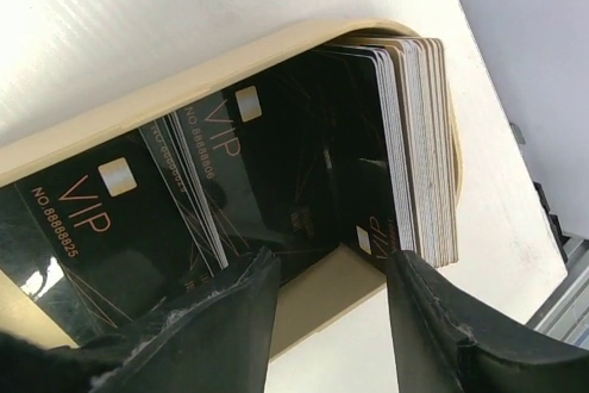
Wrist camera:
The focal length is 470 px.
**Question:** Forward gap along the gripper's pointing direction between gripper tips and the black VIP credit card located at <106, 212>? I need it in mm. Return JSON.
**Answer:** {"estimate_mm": 10}

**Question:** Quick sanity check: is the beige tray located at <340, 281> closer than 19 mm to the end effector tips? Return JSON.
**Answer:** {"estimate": false}

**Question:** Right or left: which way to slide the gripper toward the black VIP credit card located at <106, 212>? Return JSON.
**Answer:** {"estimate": "left"}

